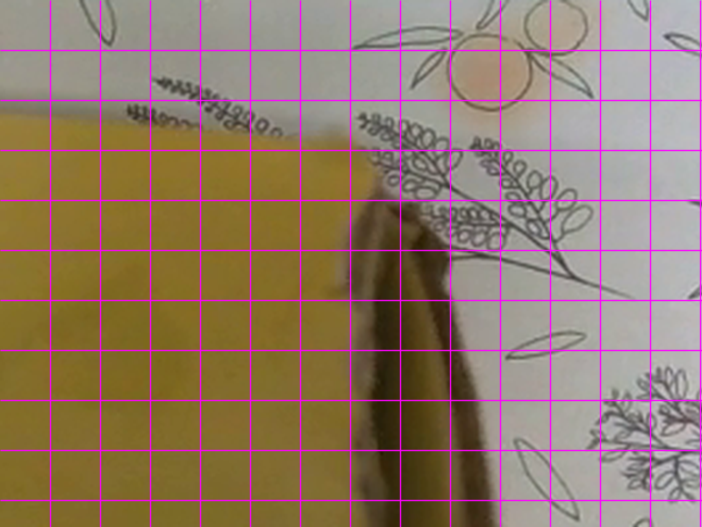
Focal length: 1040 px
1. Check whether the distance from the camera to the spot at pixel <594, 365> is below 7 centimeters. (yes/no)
No
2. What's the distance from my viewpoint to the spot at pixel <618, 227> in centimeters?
About 15 centimeters.
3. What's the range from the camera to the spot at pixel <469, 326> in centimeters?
Roughly 15 centimeters from the viewpoint.
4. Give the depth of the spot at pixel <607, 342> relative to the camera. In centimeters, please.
The depth is 15 centimeters.
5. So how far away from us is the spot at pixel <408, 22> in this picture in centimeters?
I'd estimate 15 centimeters.
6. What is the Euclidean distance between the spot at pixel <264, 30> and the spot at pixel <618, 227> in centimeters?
Close to 6 centimeters.
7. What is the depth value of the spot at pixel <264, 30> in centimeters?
14 centimeters or so.
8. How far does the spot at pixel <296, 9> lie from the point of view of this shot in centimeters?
Roughly 14 centimeters from the viewpoint.
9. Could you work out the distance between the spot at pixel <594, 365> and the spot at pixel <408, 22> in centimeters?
Around 5 centimeters, point to point.
